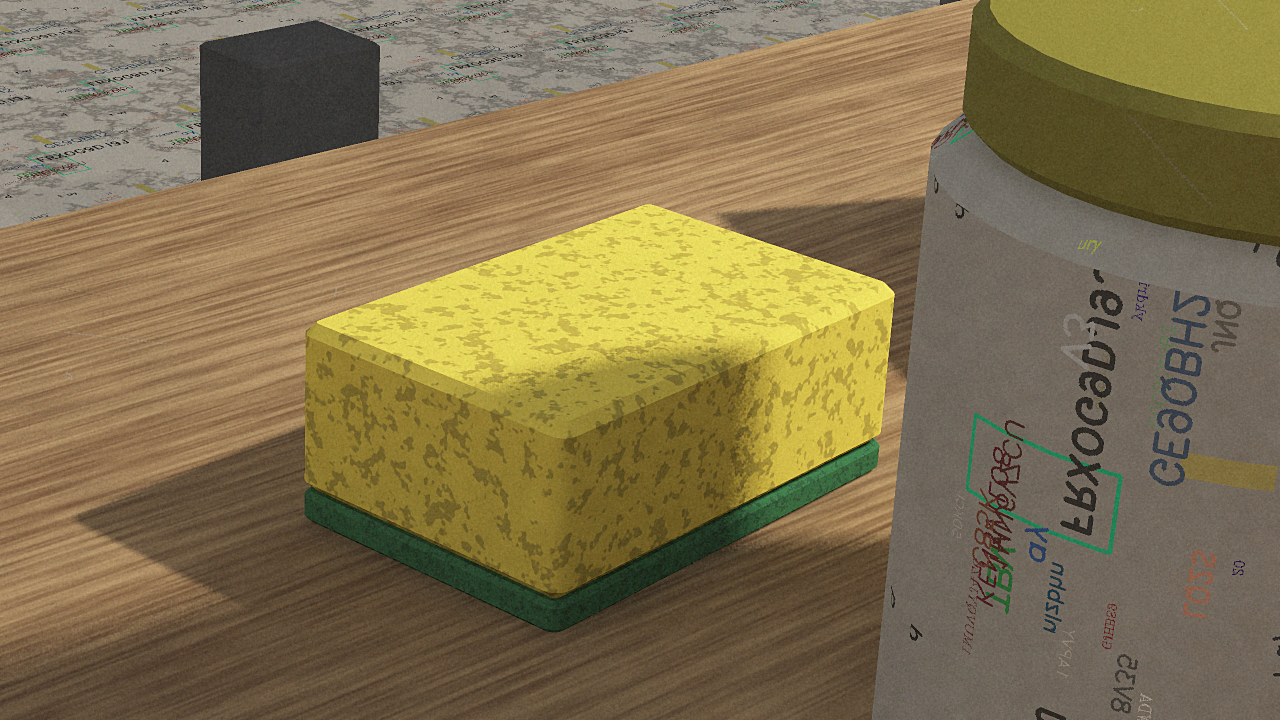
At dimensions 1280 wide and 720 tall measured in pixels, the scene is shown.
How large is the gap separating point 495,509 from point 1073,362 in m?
0.16

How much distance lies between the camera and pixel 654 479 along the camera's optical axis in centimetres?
44.8

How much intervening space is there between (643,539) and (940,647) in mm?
129

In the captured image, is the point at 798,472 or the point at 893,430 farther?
the point at 893,430

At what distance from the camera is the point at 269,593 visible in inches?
17.64

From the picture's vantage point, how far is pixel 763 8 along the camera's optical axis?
14.110 ft

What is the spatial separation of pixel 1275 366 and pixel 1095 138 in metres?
0.03

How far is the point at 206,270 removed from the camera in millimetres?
583

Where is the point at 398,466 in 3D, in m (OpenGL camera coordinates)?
(-0.042, -0.018, -0.452)

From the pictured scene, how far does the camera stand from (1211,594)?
300 millimetres

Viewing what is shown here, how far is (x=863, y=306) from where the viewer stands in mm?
485

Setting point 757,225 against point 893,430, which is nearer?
point 893,430

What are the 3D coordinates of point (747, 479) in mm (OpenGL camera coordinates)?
(19, -21, -471)

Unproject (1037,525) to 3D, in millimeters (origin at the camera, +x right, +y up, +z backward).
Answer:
(47, -19, -308)

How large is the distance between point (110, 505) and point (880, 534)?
140 mm

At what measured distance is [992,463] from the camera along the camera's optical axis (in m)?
0.31

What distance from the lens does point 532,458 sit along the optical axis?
430 mm

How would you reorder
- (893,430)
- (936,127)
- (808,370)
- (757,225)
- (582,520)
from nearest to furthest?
(582,520), (808,370), (893,430), (757,225), (936,127)

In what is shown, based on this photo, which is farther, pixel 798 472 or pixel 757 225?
pixel 757 225

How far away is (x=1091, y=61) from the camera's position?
0.977ft

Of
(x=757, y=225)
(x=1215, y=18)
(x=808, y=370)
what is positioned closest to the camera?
(x=1215, y=18)
